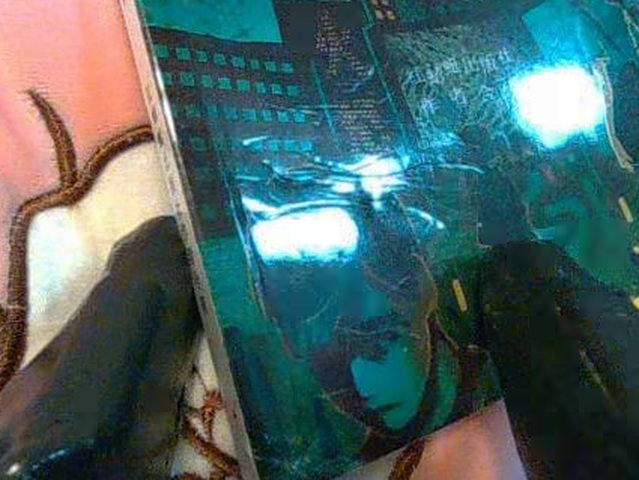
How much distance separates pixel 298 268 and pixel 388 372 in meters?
0.021

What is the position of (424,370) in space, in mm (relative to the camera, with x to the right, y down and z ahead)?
(16, 20, 97)

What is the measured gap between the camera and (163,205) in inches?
3.93

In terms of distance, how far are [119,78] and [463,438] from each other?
0.271 ft

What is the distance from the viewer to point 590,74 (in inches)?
4.83

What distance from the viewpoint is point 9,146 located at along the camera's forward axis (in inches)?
3.60

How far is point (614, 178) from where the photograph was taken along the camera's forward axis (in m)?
0.121

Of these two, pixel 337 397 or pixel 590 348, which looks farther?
pixel 337 397

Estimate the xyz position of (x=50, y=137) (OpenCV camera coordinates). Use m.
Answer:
(-0.042, -0.016, 0.093)

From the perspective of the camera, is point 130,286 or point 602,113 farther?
point 602,113

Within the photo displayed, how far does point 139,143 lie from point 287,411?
2.01 inches

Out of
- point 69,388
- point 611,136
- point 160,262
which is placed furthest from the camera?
point 611,136

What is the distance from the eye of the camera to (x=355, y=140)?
0.100 meters

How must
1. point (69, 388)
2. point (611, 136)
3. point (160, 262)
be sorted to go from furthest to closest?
point (611, 136), point (160, 262), point (69, 388)

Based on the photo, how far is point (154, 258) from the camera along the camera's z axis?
8.8 centimetres

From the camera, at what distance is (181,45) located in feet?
0.302

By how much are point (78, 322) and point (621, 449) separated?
2.51 inches

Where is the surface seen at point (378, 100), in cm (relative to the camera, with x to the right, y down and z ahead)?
(1.0, -2.4, 10.4)

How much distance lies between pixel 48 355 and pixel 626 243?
10.3 cm

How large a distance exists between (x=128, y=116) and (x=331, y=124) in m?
0.034

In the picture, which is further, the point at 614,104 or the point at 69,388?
the point at 614,104

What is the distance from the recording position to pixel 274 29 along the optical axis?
99 millimetres

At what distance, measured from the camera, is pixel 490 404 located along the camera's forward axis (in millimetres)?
101
